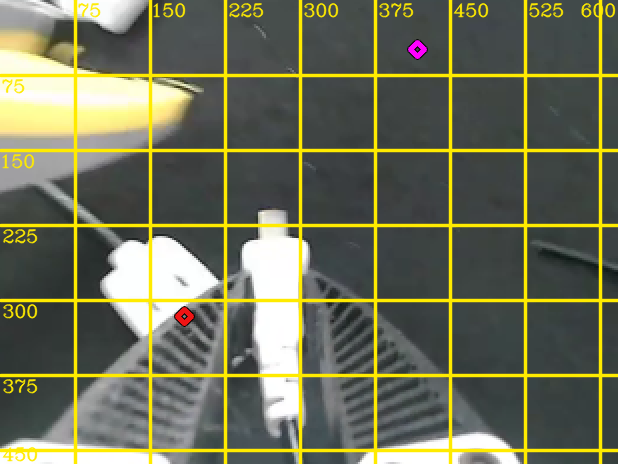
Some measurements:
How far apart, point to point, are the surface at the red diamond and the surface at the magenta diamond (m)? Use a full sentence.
As the crow flies, the surface at the red diamond to the surface at the magenta diamond is 0.187 metres.

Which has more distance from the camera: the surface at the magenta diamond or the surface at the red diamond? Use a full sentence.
Of the surface at the red diamond and the surface at the magenta diamond, the camera is farther from the surface at the magenta diamond.

